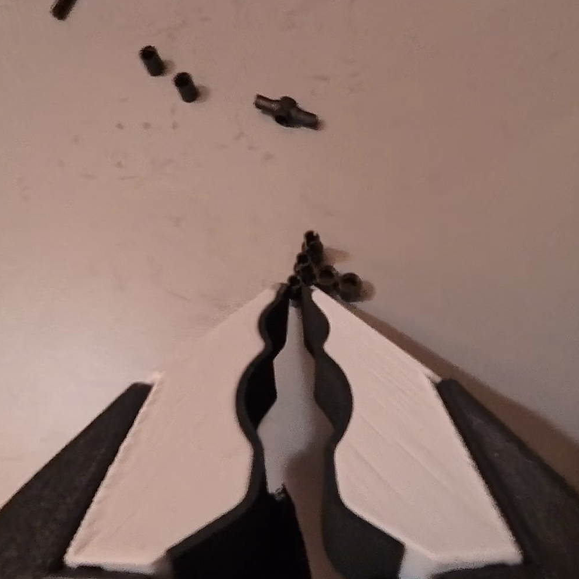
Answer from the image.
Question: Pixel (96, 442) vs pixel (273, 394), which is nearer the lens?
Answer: Pixel (96, 442).

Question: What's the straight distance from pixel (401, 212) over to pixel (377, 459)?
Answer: About 11 centimeters.

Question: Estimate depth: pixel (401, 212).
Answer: About 17 centimeters.

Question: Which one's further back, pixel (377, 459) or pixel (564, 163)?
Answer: Pixel (564, 163).

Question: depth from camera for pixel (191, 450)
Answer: About 8 centimeters.

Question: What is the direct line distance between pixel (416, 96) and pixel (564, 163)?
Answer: About 6 centimeters.

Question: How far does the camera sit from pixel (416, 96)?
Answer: About 18 centimeters.

